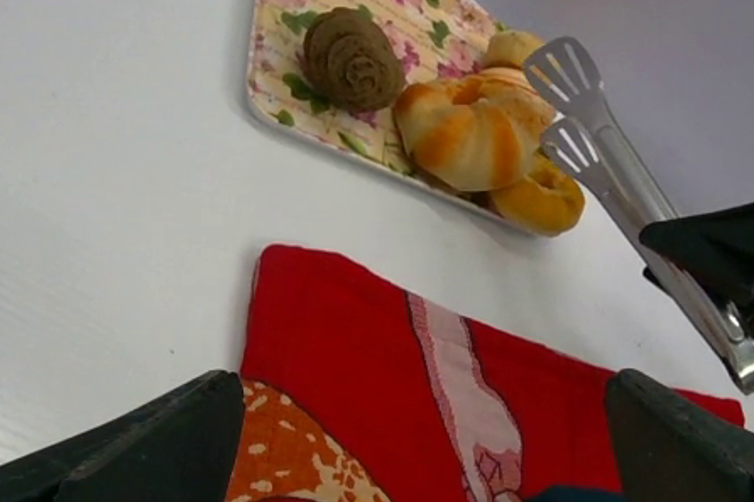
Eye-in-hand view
Query: Is the brown pastry at x=352, y=65 too broad to fit between fingers with a 40 mm opening? Yes or no?
Result: Yes.
Query: Toward which side of the frame must the bread at x=472, y=129 be moved to get to the brown pastry at x=352, y=65? Say left or right.
Result: Left.
Query: is the red patterned cloth at x=401, y=404 down or up from the bread at x=472, y=129 in the frame
Result: Down.
Query: In the image, does the red patterned cloth at x=401, y=404 appear up or down from the brown pastry at x=352, y=65?
Result: Down.
